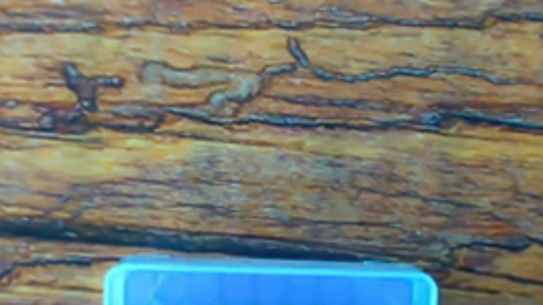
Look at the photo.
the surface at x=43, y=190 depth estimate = 29.3 centimetres
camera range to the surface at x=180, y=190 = 29.5 centimetres
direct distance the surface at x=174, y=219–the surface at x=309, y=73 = 6.4 centimetres
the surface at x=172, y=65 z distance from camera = 29.6 centimetres
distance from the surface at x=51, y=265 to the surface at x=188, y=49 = 8.2 centimetres
